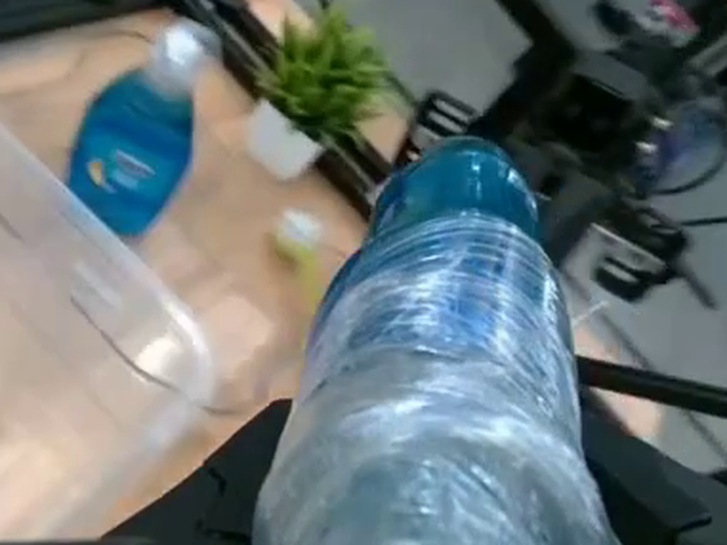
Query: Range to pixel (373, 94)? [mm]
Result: 519 millimetres
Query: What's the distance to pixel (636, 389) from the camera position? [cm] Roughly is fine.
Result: 57 centimetres
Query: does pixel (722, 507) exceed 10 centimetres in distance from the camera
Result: No
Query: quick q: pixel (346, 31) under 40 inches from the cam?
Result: Yes
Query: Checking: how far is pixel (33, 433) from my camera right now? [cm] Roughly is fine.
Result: 36 centimetres
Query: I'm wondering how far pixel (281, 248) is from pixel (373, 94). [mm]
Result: 151 millimetres
